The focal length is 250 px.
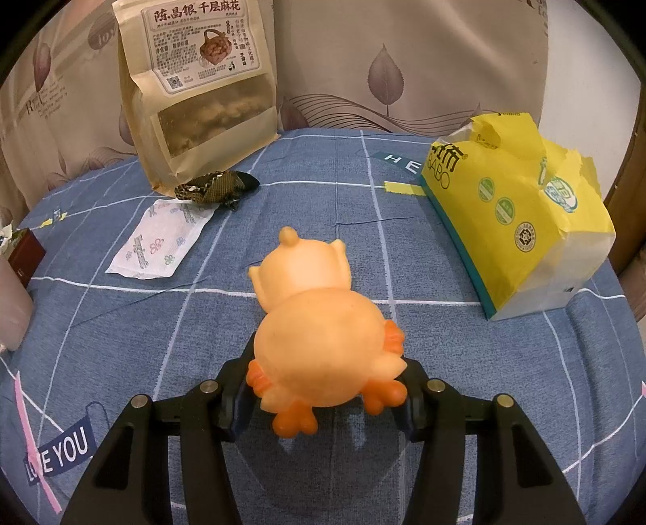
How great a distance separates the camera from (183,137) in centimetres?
18.0

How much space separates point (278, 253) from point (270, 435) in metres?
0.083

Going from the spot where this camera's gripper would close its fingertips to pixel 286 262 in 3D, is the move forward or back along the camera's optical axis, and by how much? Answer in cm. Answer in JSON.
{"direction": "back", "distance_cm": 2.5}

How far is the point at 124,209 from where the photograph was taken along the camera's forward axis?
0.213 metres

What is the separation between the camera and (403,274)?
15.0 centimetres

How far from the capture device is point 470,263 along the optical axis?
5.76 inches

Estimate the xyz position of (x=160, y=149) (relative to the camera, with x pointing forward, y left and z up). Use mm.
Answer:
(168, 145, 112)

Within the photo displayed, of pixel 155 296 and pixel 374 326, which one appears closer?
pixel 374 326

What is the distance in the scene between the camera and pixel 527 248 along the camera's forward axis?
0.094 meters

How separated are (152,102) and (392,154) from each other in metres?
0.253

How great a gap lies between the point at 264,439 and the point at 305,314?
65mm

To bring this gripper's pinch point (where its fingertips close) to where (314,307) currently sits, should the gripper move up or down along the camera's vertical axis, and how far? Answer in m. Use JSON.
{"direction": "up", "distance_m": 0.025}

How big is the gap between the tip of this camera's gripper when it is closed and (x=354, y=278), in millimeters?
43

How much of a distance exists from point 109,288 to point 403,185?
27.4 centimetres

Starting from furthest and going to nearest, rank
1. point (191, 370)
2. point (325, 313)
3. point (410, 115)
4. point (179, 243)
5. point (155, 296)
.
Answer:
point (410, 115) > point (179, 243) > point (155, 296) > point (191, 370) > point (325, 313)

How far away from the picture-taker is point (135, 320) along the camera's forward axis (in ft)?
0.418

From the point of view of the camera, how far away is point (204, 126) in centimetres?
19.4

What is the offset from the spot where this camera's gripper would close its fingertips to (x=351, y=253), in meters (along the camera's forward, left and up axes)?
(0.032, -0.018, 0.050)

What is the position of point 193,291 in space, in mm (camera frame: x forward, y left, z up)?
(142, 81, -11)

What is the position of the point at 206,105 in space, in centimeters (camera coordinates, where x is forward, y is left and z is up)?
(18.4, 11.4, 16.6)

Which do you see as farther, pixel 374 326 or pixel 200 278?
pixel 200 278

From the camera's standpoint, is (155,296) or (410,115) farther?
(410,115)

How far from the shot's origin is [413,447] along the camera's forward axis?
0.087m

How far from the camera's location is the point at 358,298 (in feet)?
0.295

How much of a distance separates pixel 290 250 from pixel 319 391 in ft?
0.195

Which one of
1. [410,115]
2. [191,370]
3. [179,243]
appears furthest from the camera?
[410,115]

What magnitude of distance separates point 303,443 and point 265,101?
0.335 metres
